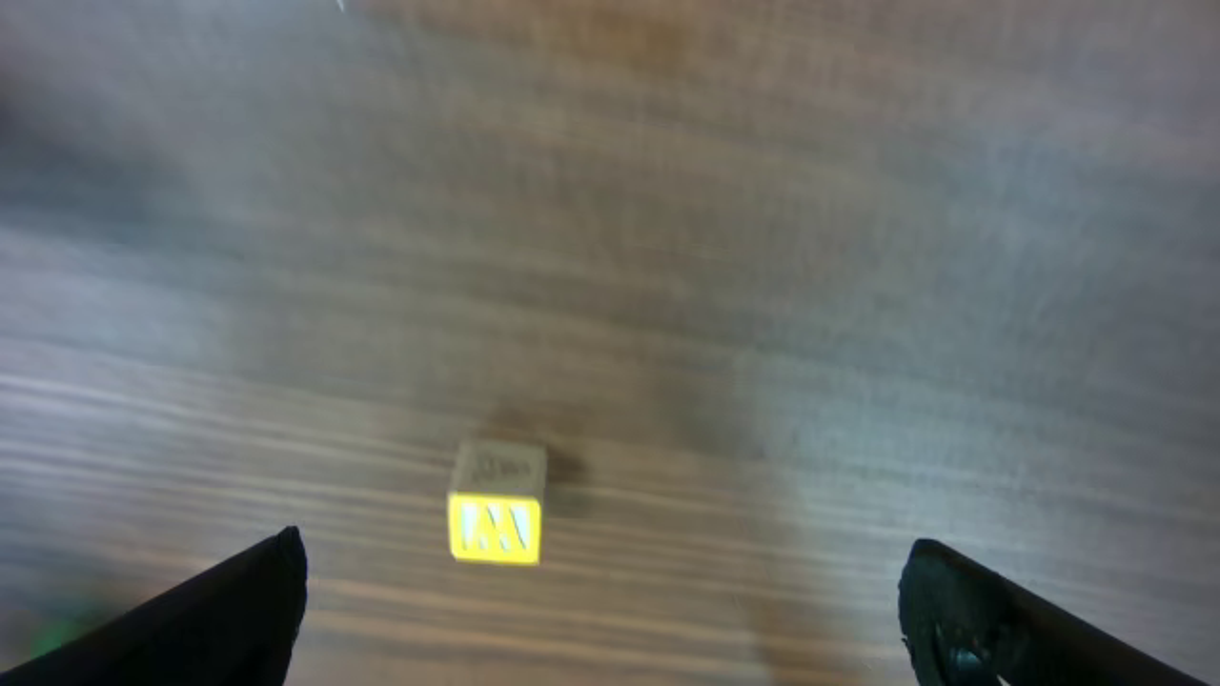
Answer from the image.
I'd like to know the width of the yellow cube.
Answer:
Around 2.9 centimeters.
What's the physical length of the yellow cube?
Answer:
Around 4.2 centimeters.
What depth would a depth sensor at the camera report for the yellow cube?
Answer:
Around 20.3 centimeters.
